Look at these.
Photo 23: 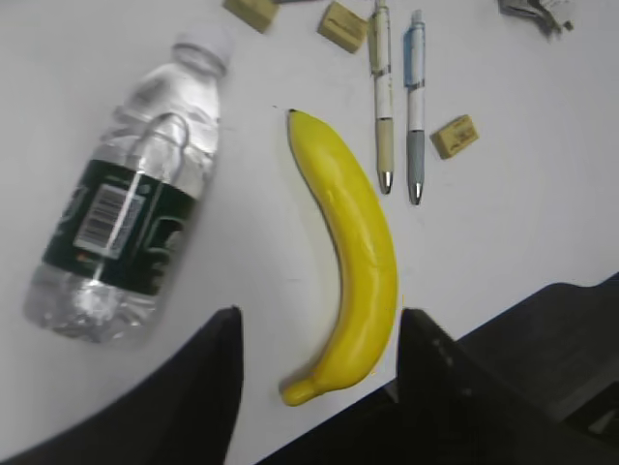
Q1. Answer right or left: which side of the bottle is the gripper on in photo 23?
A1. right

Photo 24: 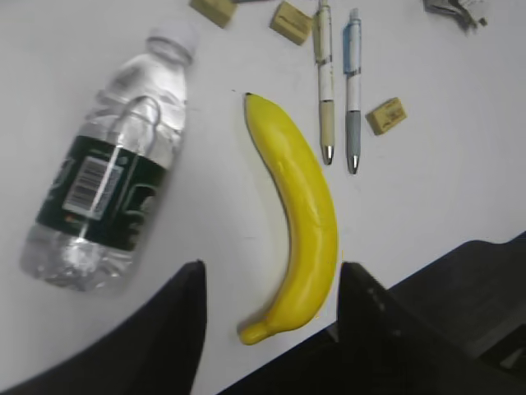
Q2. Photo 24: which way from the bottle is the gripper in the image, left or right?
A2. right

